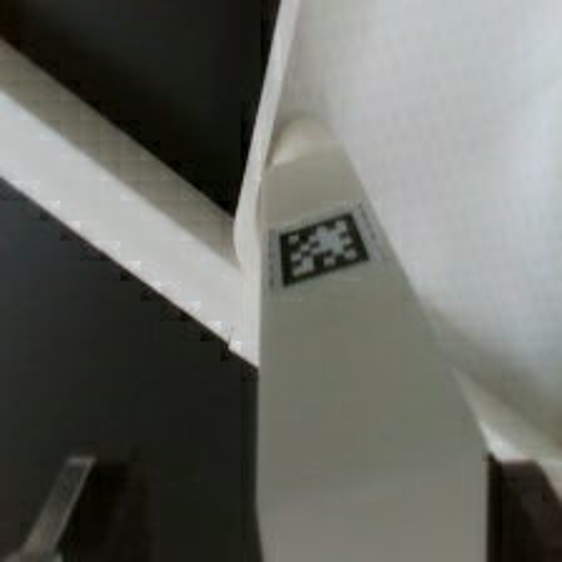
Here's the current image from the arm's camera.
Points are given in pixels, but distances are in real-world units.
The straight-line distance between pixel (x=201, y=139) and pixel (x=470, y=324) is 14.0 cm.
Ranking pixel (x=470, y=324) and pixel (x=36, y=156) by depth, the farther comes out as pixel (x=470, y=324).
Between pixel (x=482, y=56) and pixel (x=66, y=319), the one lying at greater depth is pixel (x=66, y=319).
